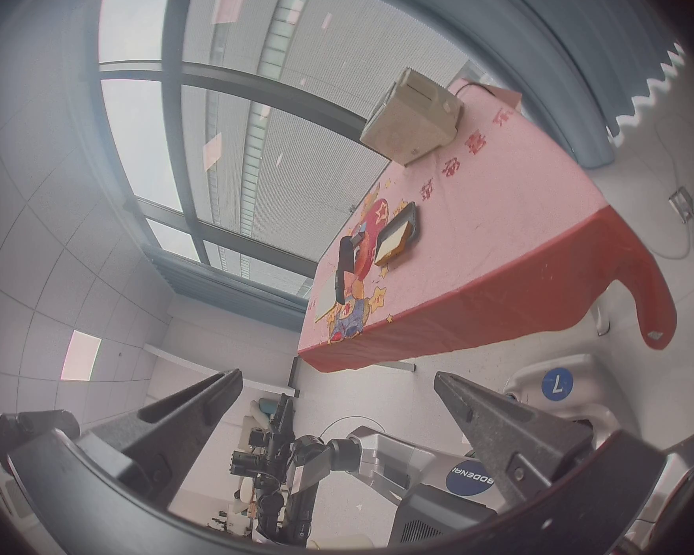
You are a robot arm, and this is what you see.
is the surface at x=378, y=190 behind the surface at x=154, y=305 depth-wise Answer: no
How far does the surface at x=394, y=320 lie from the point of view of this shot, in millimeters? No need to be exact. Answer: approximately 385 millimetres
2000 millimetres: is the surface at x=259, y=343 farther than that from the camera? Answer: yes
